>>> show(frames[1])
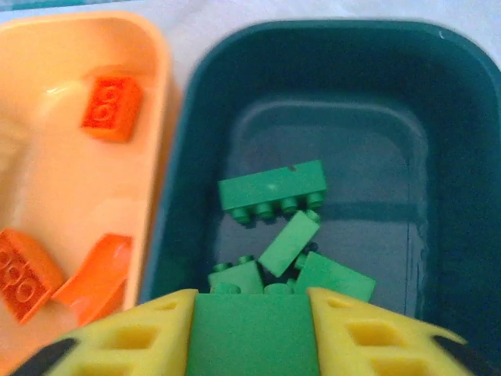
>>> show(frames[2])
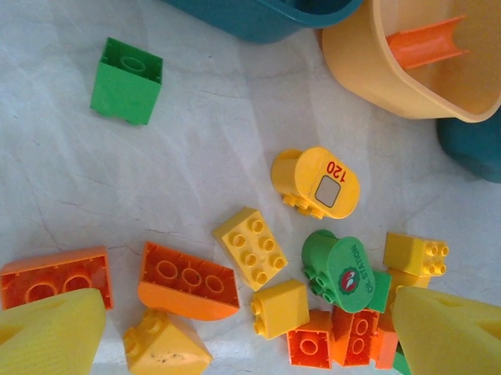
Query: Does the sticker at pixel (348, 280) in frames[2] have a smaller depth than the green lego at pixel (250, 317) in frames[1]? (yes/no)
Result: No
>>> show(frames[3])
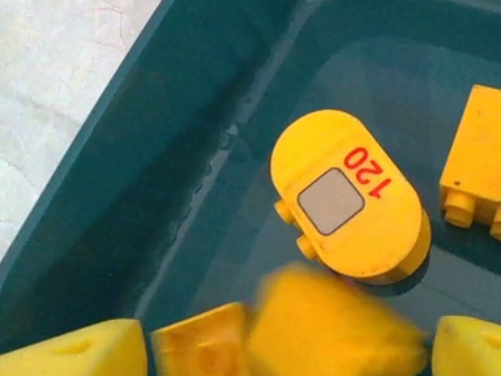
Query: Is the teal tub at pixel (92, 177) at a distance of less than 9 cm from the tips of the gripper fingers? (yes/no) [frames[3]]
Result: No
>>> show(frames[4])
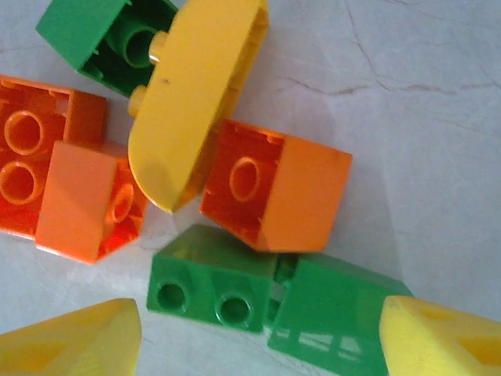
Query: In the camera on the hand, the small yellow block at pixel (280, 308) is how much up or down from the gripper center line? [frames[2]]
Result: Down by 10.5 cm
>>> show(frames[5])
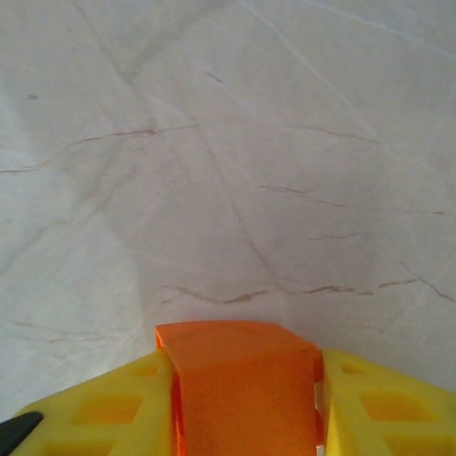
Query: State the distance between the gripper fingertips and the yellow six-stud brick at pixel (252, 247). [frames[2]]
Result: 11.4 cm
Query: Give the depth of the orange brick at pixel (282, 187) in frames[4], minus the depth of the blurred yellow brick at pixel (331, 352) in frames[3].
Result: -5.6 cm
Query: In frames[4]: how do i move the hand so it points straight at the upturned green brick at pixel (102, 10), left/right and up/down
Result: Left by 4.2 cm / up by 6.9 cm
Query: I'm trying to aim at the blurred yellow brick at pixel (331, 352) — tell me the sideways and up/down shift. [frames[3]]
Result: Right by 1.4 cm / down by 4.8 cm
